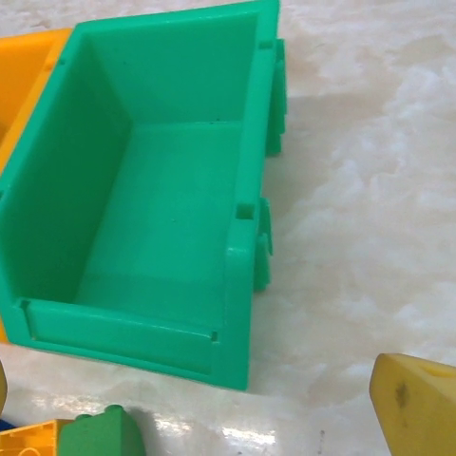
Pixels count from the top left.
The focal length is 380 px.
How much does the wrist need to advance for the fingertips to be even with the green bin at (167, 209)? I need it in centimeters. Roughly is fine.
15 cm.
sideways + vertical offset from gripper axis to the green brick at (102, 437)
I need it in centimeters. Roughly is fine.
Left by 4 cm / down by 8 cm.
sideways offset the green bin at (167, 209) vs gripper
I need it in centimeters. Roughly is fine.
Left by 1 cm.
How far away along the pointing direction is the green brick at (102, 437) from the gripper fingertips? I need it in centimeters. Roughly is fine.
4 cm.
